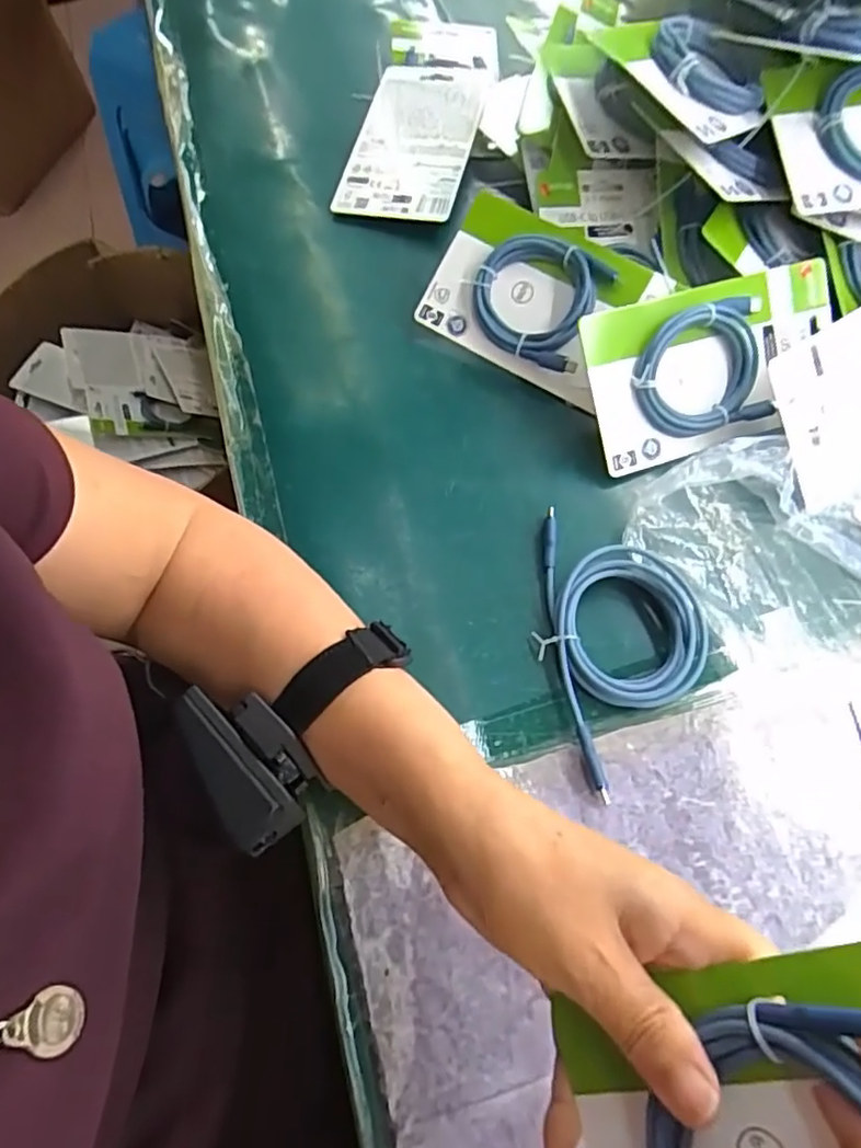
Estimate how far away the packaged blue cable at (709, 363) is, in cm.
41.4
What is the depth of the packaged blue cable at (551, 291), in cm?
45.0
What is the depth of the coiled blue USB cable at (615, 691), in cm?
35.5
